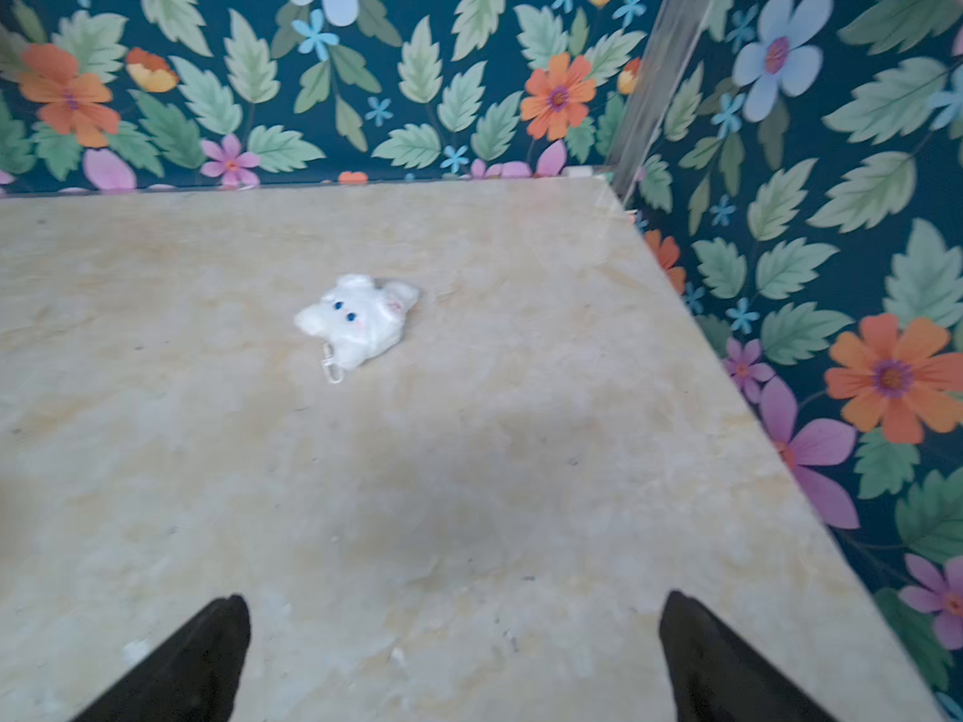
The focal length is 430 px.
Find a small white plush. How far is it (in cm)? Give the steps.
Location: (358, 321)
Edges: (336, 278), (385, 351)
Apparent size = √((385 - 336)² + (351 - 278)²) = 88 px
True size ≈ 7.1 cm
Distance = focal length × true size / apparent size = 430 × 7.1 / 88 = 34.7 cm
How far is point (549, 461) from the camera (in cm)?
32.6
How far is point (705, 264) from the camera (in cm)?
47.2
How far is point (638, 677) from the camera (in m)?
0.255
